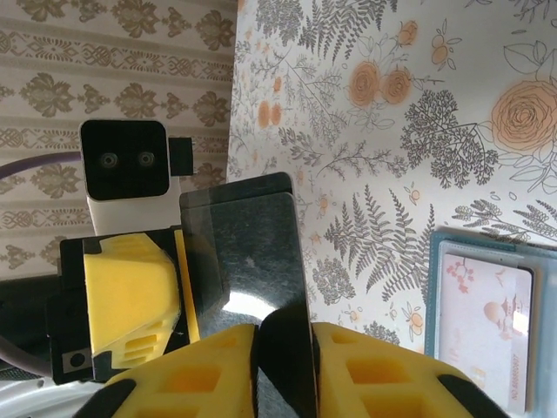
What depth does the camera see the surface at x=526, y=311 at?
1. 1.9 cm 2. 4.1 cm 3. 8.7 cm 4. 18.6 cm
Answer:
4
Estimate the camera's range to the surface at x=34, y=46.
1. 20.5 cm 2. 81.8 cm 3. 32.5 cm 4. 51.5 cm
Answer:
4
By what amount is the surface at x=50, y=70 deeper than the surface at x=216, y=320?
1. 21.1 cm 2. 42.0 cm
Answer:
2
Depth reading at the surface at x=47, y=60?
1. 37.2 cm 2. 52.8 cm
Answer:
2
